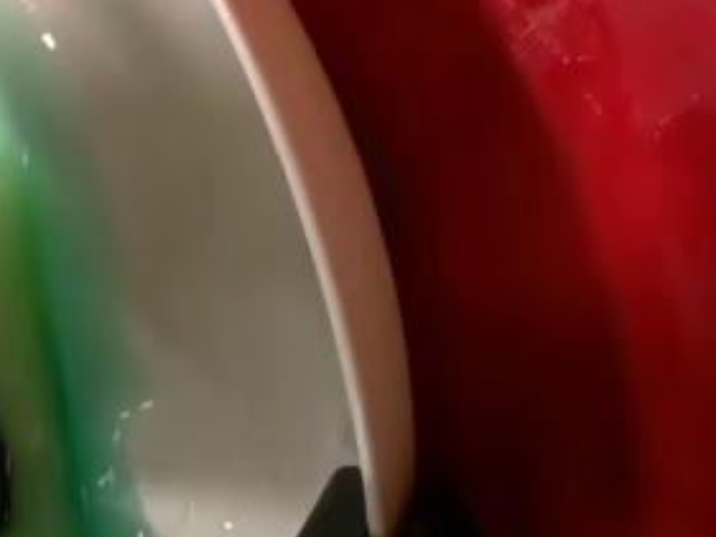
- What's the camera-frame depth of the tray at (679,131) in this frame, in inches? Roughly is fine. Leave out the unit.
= 3
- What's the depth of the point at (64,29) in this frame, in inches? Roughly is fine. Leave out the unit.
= 4
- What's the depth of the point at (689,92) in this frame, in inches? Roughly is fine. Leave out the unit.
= 3
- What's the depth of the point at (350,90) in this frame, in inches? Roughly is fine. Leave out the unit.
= 4
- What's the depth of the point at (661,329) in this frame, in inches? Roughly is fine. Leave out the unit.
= 3
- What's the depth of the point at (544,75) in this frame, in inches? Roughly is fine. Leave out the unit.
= 3
